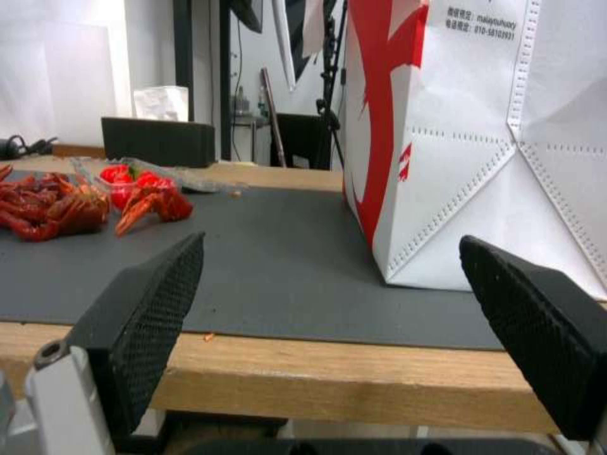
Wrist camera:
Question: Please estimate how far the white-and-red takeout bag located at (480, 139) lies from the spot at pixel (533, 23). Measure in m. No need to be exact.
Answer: About 0.07 m, straight-line.

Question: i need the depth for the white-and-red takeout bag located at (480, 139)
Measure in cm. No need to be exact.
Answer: Roughly 24 cm.

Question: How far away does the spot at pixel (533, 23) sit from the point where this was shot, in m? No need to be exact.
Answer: The camera is 0.23 m from the spot at pixel (533, 23).

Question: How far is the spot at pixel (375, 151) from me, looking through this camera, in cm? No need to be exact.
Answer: 28 cm or so.

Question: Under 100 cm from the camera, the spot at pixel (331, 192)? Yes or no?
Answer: yes

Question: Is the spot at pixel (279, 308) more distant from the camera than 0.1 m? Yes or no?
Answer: yes

